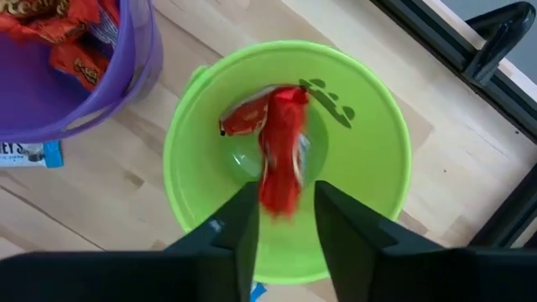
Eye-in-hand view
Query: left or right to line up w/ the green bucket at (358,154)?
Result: right
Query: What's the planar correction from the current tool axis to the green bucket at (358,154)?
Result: 6.1 centimetres to the right and 2.3 centimetres down
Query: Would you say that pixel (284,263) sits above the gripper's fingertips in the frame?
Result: no
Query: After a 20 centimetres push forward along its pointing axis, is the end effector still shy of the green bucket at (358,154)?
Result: no
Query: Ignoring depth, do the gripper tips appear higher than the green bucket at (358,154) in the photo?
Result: no
